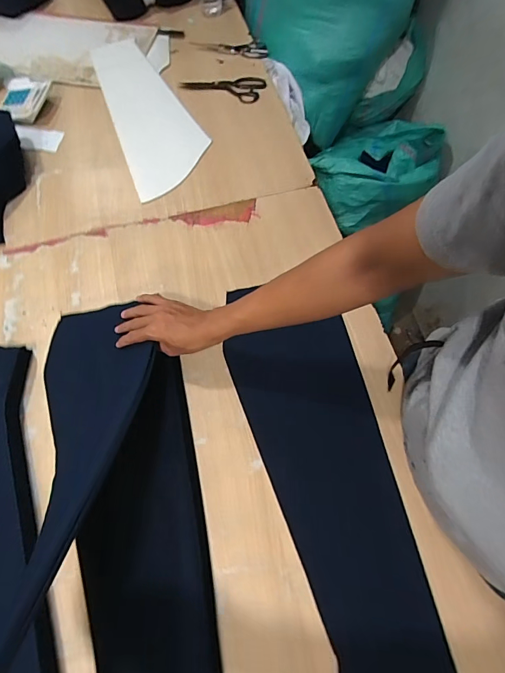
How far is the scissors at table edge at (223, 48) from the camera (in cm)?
105.6
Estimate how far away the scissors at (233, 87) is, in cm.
100.3
